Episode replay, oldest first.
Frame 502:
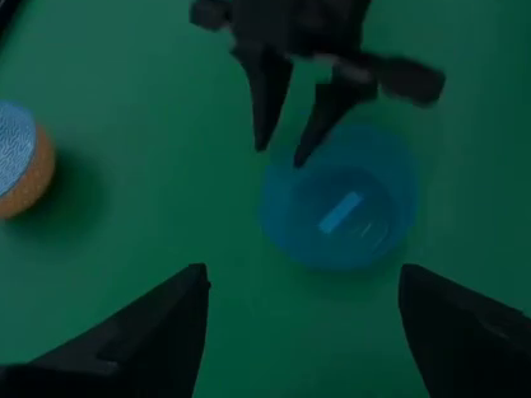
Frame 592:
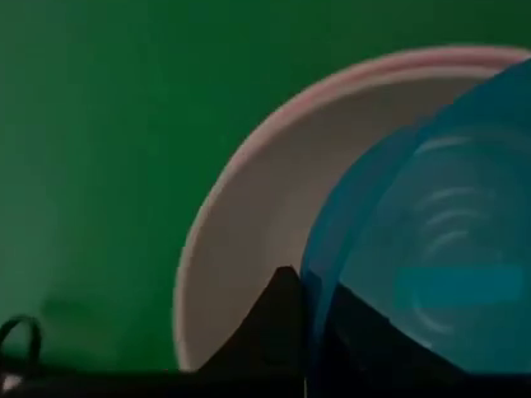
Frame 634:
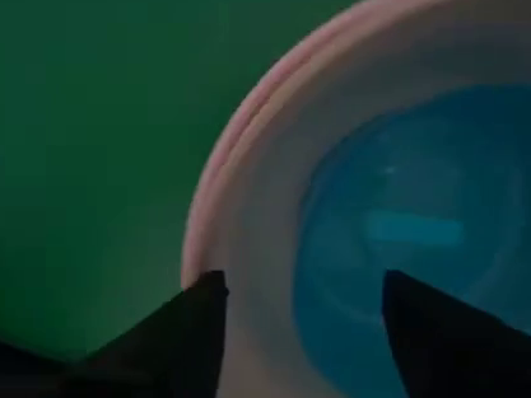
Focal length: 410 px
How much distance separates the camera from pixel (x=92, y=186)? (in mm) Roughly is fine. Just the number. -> 228
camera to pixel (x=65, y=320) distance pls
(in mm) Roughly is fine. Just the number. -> 243
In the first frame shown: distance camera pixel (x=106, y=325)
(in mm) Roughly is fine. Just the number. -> 71
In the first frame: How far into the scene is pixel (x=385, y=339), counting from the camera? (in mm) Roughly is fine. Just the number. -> 313
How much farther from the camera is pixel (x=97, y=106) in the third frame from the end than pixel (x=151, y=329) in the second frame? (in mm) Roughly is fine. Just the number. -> 162
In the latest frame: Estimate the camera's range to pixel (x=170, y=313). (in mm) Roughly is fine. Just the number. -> 76
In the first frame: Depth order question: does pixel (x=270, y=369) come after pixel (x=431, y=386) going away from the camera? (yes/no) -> Yes.
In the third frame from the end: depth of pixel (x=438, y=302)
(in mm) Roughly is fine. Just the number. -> 84
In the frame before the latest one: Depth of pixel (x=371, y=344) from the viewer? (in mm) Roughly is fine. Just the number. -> 64
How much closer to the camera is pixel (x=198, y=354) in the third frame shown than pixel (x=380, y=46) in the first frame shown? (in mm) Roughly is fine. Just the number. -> 355
